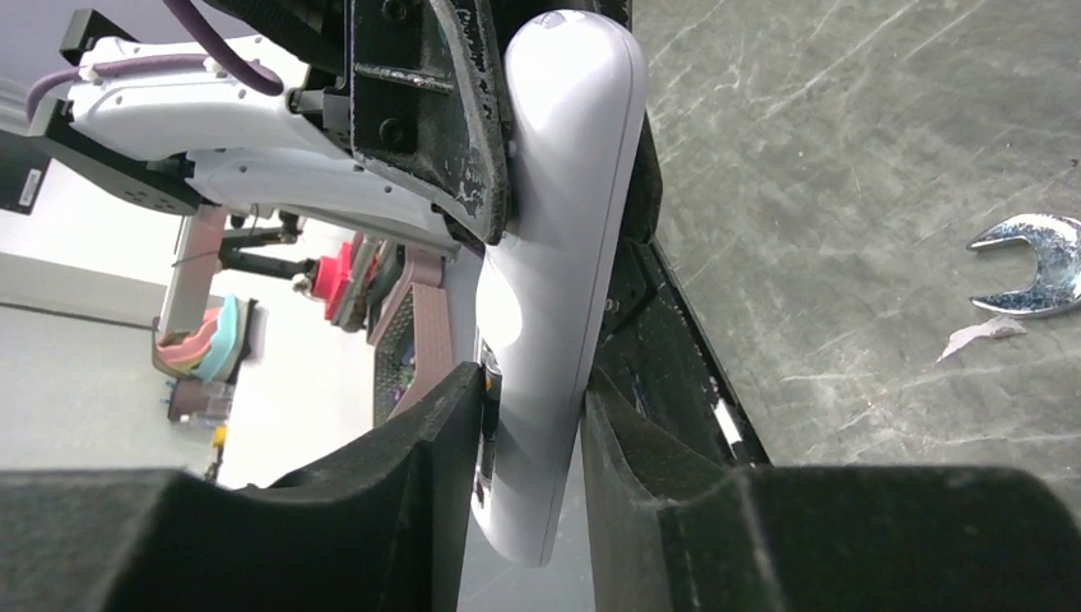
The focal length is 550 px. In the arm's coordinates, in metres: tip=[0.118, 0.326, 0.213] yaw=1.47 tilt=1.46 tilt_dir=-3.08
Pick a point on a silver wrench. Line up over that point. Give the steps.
Silver wrench: at (1048, 230)
Going straight down, the gripper lands at: (917, 465)
Error right in the image ≈ 0.081 m
Error up in the image ≈ 0.078 m
Image right, in the arm's axes = (cos(yaw), sin(yaw)) = (cos(1.47), sin(1.47)) = (0.101, 0.995)
Image up, in the arm's axes = (-sin(yaw), cos(yaw)) = (-0.995, 0.101)
Move = error right · image right + error up · image up = 0.081 · (0.101, 0.995) + 0.078 · (-0.995, 0.101) = (-0.069, 0.088) m
Target = tip + move = (0.118, 0.326) + (-0.069, 0.088) = (0.049, 0.414) m
Distance to move = √((-0.069)² + 0.088²) = 0.112 m
Already lined up (within 0.02 m)? 0.112 ≥ 0.02, so no
